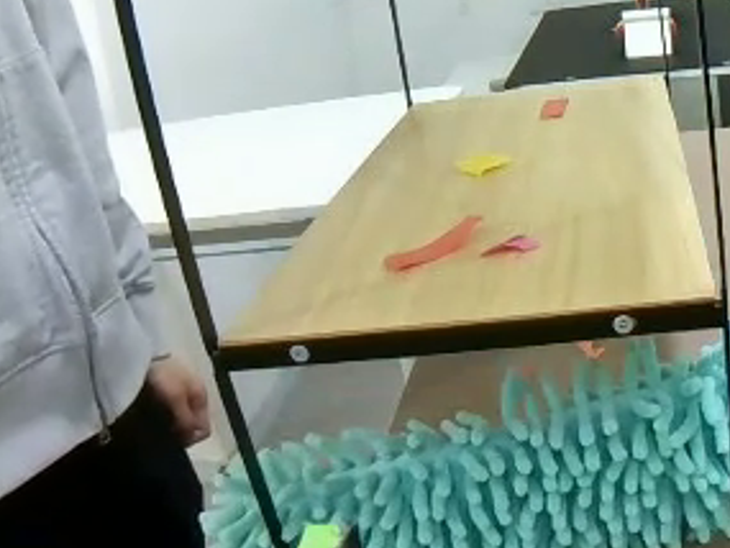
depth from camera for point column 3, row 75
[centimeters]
About 58.1 cm.
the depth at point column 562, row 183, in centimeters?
About 47.3 cm.
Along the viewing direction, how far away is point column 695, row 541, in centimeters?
About 40.6 cm.
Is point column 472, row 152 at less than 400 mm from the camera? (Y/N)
N.
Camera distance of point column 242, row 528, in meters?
About 0.451 m.
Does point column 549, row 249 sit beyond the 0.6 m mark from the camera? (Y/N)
N.
